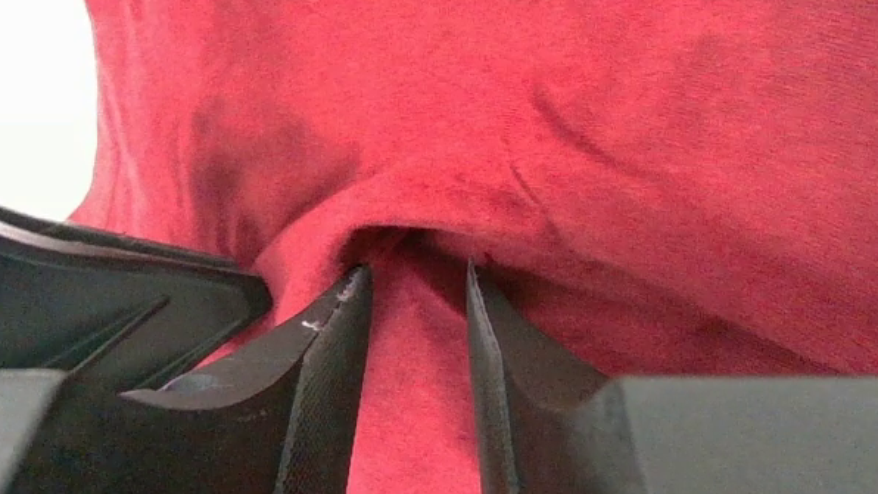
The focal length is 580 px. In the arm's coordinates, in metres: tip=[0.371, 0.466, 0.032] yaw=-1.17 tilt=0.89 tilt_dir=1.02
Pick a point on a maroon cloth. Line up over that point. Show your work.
Maroon cloth: pixel (601, 75)
Where the gripper would land: (433, 271)
Error right in the picture ~ 0.043 m
Error up in the picture ~ 0.050 m
Picture right, in the arm's axes = (cos(yaw), sin(yaw)) = (cos(-1.17), sin(-1.17)) = (0.390, -0.921)
Picture up, in the arm's axes = (-sin(yaw), cos(yaw)) = (0.921, 0.390)
Move = error right * picture right + error up * picture up = 0.043 * (0.390, -0.921) + 0.050 * (0.921, 0.390) = (0.063, -0.020) m
New position = tip + move = (0.371, 0.466) + (0.063, -0.020) = (0.434, 0.446) m
Distance to move = sqrt(0.063**2 + (-0.020)**2) = 0.066 m
Lined up already (within 0.02 m)? 0.066 >= 0.02, so no
